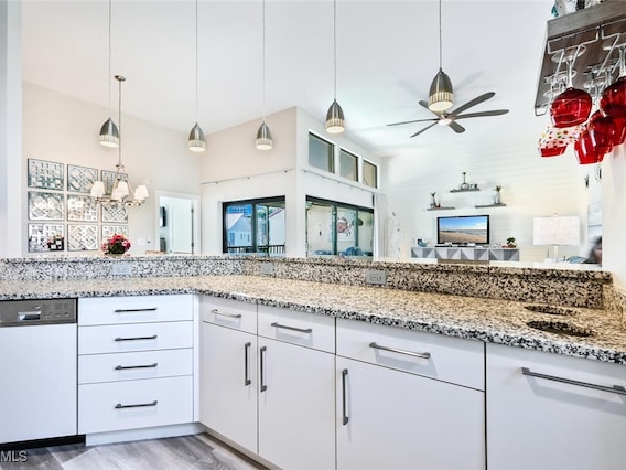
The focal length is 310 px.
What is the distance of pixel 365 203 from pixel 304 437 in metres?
5.91

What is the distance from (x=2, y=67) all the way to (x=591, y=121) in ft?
11.1

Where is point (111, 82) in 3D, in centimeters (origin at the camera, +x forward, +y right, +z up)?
(384, -256, 194)

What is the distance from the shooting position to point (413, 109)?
479cm

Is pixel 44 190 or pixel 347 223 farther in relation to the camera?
pixel 347 223

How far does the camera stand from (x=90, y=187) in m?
4.37

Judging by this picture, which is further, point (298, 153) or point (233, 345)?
point (298, 153)

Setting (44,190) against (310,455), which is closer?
(310,455)

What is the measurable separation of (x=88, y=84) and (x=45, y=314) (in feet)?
11.8

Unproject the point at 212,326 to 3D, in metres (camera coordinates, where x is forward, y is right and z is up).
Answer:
(1.71, -0.57, -0.51)

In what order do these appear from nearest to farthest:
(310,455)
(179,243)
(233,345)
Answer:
(310,455) → (233,345) → (179,243)

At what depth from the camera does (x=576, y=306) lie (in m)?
1.30

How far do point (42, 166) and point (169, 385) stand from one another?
3.91 meters

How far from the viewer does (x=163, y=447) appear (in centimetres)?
171

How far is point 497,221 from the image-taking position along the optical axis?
247 inches

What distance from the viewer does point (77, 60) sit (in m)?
3.36

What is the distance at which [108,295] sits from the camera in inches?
65.1

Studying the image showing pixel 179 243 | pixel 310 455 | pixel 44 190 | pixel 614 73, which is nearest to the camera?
pixel 614 73

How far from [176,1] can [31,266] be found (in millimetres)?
2379

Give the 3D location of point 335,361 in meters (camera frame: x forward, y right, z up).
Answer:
(1.26, 0.09, -0.51)

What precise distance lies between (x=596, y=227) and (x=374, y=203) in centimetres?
394

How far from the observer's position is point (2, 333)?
1552mm

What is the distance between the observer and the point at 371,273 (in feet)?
5.96
